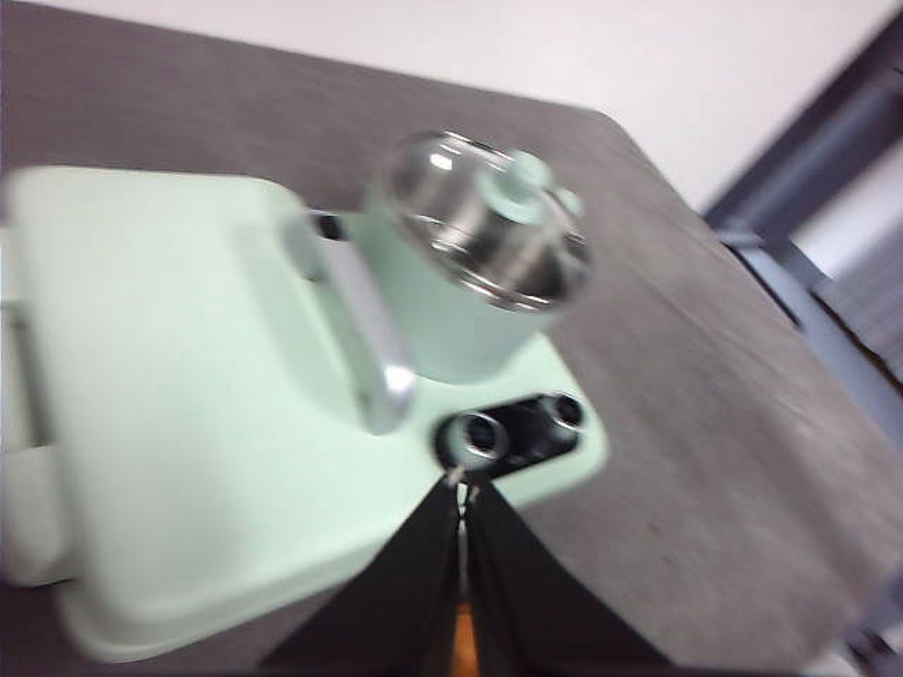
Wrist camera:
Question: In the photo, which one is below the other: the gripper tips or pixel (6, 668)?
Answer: pixel (6, 668)

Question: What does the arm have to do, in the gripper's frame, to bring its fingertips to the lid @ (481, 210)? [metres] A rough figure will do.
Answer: right by 0.01, then up by 0.00, then forward by 0.33

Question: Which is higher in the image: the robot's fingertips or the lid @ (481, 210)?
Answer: the lid @ (481, 210)

